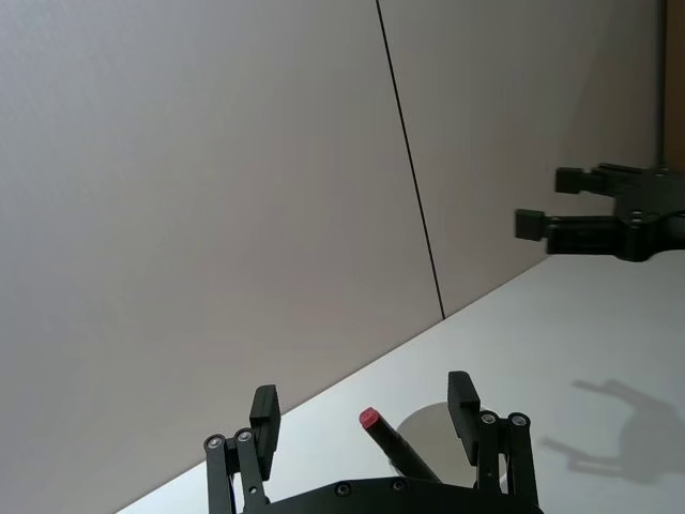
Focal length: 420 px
What's the camera depth reading for point (138, 408)? In cm, please. Answer: around 48.4 cm
Point (44, 474) and point (672, 338): distance? In cm, please. Answer: around 72.3 cm
So how far away from us is point (297, 202) in this picture? In cm, please. Answer: around 51.7 cm
Roughly how much farther back than point (672, 338) is point (679, 116)? In cm, please. Answer: around 28.7 cm
Determine the distance from point (297, 202) to point (679, 116). In cm, please. Answer: around 75.2 cm
